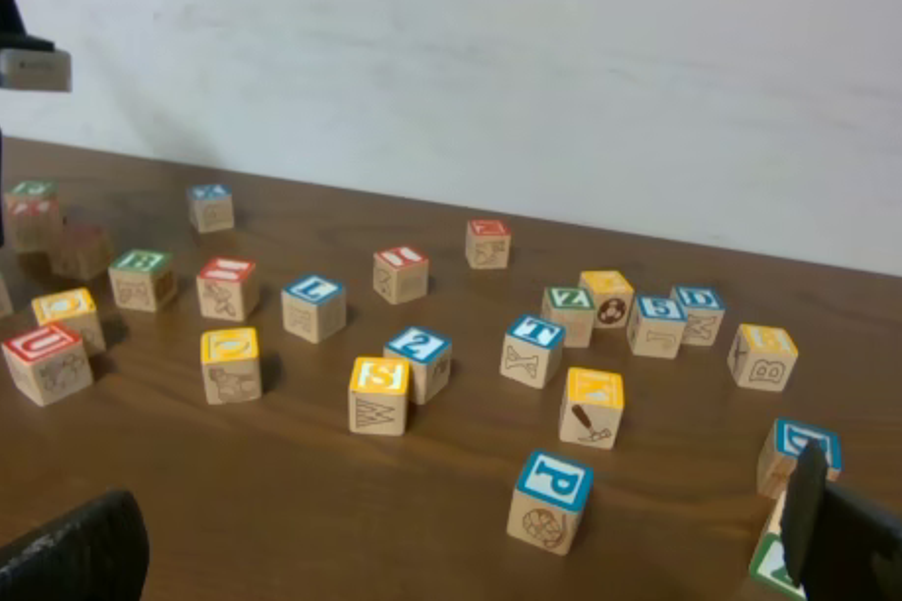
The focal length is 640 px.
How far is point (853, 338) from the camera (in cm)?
48.0
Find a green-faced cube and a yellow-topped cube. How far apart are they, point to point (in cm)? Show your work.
Green-faced cube: pixel (142, 277), depth ≈ 41.5 cm
Yellow-topped cube: pixel (228, 346), depth ≈ 35.4 cm
Gap in the image plane ≈ 9.0 cm
Depth gap = 41.5 − 35.4 = 6.1 cm
Distance = √(gap in the image plane² + depth gap²) = √(9.0² + 6.1²) = 10.9 cm
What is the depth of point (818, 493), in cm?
8.8
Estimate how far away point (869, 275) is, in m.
0.574
